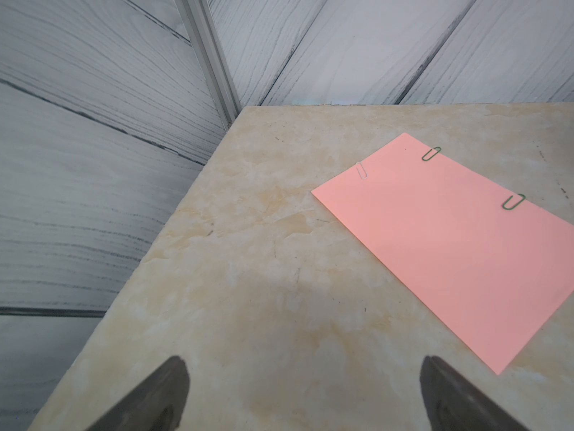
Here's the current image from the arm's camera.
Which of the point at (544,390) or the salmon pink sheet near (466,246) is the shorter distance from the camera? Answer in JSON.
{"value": "point at (544,390)"}
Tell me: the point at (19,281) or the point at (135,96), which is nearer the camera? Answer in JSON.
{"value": "point at (19,281)"}
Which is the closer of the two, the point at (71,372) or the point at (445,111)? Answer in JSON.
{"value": "point at (71,372)"}
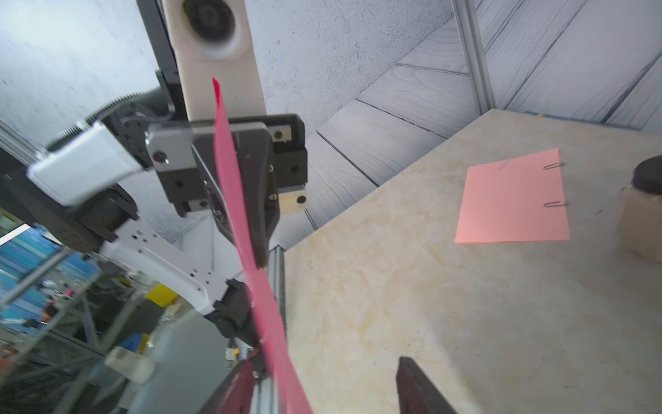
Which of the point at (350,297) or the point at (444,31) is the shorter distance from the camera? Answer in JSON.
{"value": "point at (350,297)"}
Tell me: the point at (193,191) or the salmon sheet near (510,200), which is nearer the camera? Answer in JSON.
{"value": "point at (193,191)"}
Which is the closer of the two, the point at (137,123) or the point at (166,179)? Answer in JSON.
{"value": "point at (166,179)"}
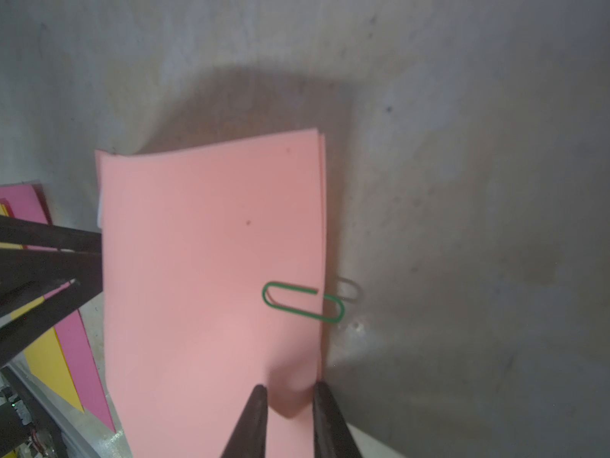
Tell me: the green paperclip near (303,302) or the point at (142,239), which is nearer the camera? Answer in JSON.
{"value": "green paperclip near (303,302)"}
